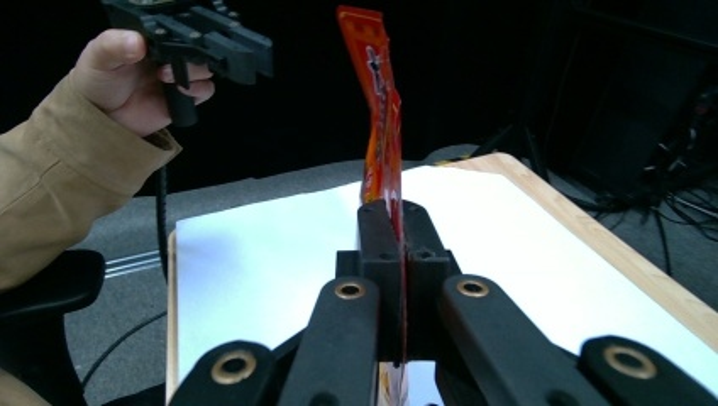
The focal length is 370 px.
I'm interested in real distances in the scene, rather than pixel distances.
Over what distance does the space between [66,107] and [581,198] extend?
69.46 inches

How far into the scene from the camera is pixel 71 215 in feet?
1.183

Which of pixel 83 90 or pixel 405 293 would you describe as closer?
pixel 405 293

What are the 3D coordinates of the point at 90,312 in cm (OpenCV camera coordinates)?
(-85.3, 34.9, 116.3)

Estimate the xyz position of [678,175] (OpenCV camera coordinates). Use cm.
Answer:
(137.9, -12.0, 157.5)

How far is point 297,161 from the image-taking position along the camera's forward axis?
1.502 metres

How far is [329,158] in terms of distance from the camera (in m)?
1.542

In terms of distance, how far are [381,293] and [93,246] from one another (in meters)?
1.689

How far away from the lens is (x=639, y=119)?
1.337 meters

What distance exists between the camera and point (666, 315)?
0.400 m

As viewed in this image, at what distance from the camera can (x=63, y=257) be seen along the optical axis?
1.463ft

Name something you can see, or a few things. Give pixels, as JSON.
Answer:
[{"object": "thin film", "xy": [381, 110]}]

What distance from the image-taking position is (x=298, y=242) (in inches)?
18.96

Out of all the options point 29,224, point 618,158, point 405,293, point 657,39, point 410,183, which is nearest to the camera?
point 405,293

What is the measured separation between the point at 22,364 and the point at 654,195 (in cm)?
195.8

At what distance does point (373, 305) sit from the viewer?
65 millimetres

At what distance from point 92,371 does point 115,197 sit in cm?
92.9

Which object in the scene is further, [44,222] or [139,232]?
[139,232]
